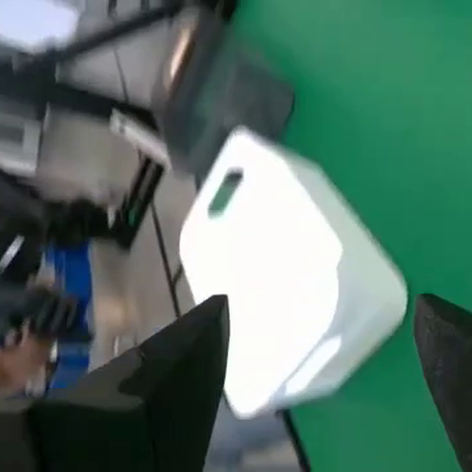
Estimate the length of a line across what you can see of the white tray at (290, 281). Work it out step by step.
Physical size ≈ 22.7 cm
Edges: (244, 128), (332, 391)
Size in pixels = √((332 - 244)² + (391 - 128)²) = 277 px
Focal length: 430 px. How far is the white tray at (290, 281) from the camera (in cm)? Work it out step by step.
Distance from the camera = focal length · physical size / size in pixels = 430 · 22.7 / 277 = 35.2 cm
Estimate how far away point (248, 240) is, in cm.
42.9
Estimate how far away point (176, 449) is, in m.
0.069
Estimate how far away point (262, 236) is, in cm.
42.7
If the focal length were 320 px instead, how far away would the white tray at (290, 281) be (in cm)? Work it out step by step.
Distance from the camera = focal length · physical size / size in pixels = 320 · 22.7 / 277 = 26.2 cm
